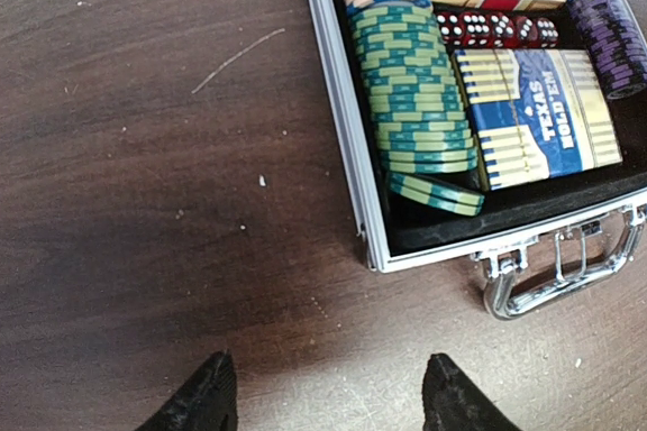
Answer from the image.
Question: With col = int(2 * x / width), which index would the metal handle @ x=507, y=306 get, column 1 or column 0?
Answer: column 1

Question: Tapping the metal handle @ x=507, y=306 on its right edge sends it which way, toward the centre or away from the centre of the image?
Answer: toward the centre

